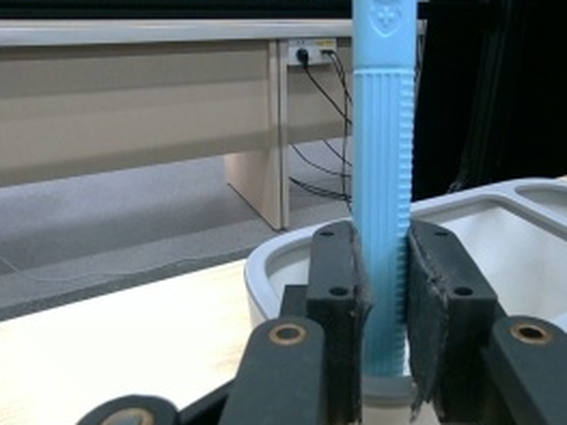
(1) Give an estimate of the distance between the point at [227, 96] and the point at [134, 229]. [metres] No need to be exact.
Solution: Straight line: 0.7 m.
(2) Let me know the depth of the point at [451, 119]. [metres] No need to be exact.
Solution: Close to 1.4 m.
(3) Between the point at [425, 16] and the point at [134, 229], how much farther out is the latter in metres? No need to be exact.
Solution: It's 0.8 m deeper.
